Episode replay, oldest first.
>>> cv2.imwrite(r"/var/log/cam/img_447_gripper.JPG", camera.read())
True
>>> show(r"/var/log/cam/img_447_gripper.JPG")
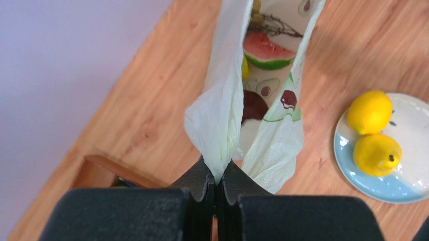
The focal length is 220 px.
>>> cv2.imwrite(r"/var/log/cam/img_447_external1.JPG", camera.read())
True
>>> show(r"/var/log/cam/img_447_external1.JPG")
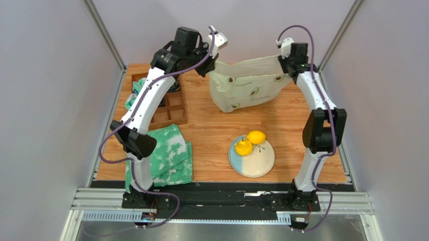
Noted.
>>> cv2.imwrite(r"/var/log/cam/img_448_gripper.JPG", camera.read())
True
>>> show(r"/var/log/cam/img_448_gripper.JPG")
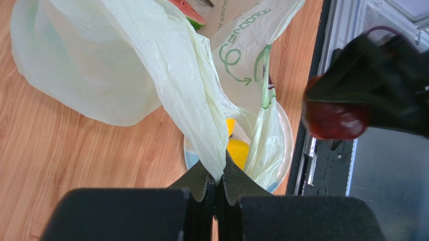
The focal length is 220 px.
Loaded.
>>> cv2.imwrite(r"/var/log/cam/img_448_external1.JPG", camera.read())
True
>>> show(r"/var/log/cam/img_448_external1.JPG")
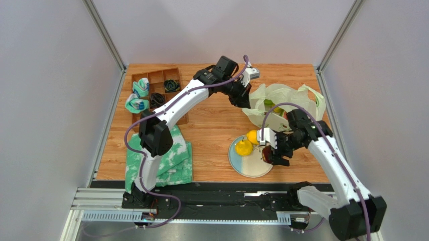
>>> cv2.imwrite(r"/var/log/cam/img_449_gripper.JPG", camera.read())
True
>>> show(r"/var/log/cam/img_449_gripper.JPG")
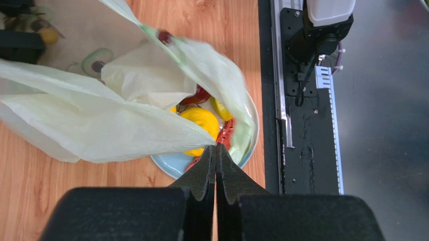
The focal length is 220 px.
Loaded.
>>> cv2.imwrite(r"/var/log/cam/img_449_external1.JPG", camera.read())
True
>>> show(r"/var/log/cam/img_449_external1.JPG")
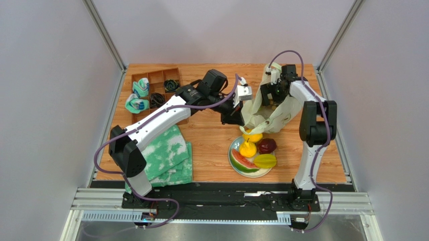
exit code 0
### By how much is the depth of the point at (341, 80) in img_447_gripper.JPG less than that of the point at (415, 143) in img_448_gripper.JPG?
11.9 cm

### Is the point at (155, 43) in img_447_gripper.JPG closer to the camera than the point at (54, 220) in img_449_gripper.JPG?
Nope

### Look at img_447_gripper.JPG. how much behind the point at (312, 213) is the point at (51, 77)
38.2 cm

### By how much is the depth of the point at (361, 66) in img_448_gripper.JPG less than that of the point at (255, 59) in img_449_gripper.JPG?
23.2 cm

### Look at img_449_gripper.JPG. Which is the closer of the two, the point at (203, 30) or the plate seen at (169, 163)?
The plate seen at (169, 163)

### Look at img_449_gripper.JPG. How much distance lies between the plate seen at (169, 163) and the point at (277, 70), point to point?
28.3 cm

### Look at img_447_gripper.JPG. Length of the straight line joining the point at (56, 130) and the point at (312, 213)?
59.3 cm

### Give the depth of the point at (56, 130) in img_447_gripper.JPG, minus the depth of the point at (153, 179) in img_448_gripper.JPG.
16.0 cm

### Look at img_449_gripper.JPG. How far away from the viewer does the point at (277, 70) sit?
45.1 cm

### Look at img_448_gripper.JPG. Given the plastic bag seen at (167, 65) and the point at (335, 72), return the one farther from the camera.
The point at (335, 72)

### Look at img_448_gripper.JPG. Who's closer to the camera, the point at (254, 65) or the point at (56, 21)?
The point at (254, 65)

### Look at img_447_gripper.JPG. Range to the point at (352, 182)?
41.5 cm

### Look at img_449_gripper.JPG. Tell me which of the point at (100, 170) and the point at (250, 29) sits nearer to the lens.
The point at (100, 170)

